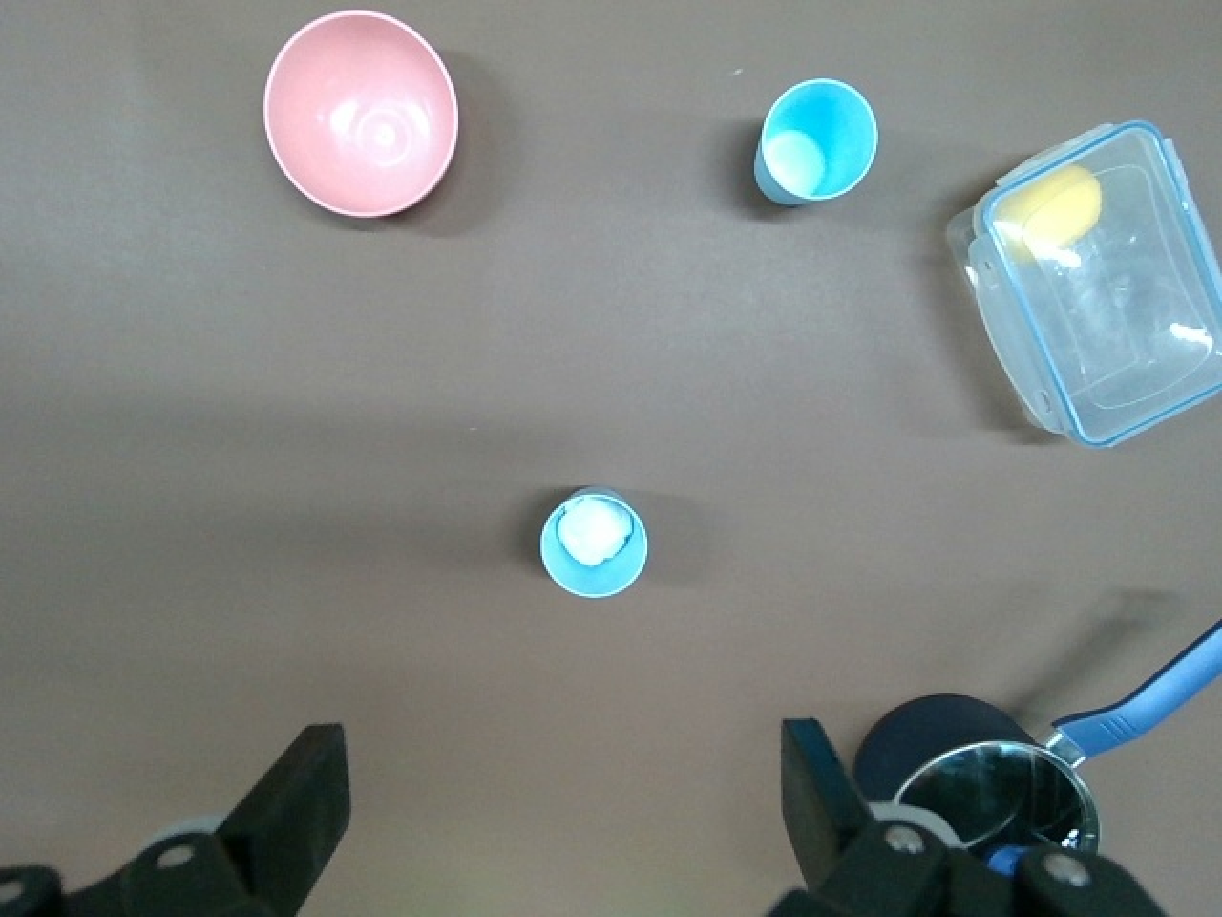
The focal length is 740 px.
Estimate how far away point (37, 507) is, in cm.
60.6
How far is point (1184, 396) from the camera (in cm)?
53.0
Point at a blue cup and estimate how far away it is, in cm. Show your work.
Pixel: (592, 581)
Edges: (557, 508), (631, 582)
Size in pixels = √((631 − 557)² + (582 − 508)²) = 105 px
Actual size ≈ 8.4 cm
Distance = focal length × actual size / size in pixels = 740 × 8.4 / 105 = 59.2 cm
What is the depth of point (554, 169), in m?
0.562
